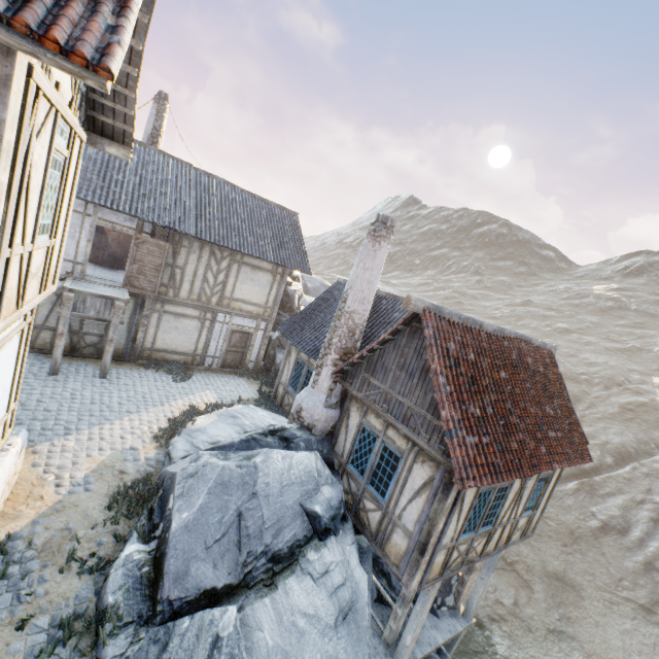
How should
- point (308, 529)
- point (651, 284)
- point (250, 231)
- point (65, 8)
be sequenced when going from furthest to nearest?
point (651, 284) → point (250, 231) → point (308, 529) → point (65, 8)

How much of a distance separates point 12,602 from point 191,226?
38.8 ft

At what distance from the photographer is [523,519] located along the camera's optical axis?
991cm

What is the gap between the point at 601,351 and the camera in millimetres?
49688

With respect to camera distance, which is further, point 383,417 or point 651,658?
point 651,658

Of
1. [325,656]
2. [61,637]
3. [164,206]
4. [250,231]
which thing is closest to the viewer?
[61,637]

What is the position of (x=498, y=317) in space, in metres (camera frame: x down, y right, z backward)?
(-2.23, 31.97, -62.19)

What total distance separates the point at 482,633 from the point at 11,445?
22578mm

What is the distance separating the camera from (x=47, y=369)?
11.3 m

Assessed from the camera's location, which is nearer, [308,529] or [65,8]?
[65,8]

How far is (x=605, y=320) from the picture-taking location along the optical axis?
61.7 meters

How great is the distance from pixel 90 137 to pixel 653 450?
149 ft

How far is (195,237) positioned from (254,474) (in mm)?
9912

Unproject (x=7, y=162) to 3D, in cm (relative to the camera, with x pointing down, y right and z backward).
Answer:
(-169, -325, -333)

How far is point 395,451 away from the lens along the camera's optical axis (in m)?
8.09

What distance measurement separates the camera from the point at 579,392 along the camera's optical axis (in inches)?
1538

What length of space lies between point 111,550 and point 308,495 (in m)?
3.94

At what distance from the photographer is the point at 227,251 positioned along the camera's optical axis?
14.7m

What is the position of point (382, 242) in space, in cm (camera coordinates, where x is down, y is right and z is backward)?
(-251, 153, -951)

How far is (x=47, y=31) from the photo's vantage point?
2754 mm

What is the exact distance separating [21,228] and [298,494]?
6982 mm

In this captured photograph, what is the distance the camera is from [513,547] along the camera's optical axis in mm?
22250
